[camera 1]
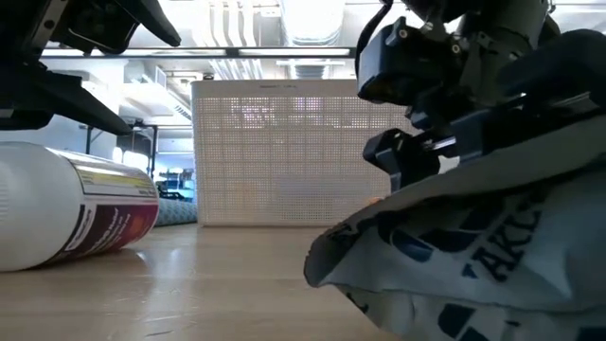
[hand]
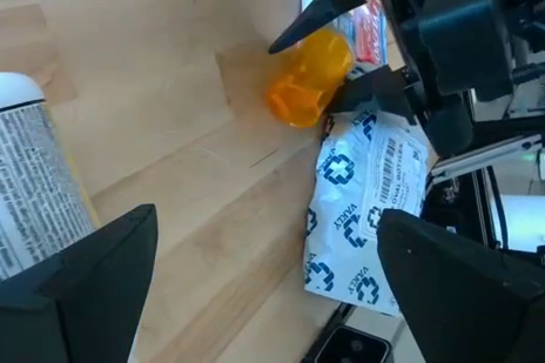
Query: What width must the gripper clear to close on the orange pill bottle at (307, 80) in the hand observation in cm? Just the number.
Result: 4.9
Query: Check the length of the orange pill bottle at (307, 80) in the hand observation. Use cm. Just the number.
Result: 8.5
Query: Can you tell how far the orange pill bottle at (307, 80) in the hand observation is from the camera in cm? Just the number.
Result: 29.5
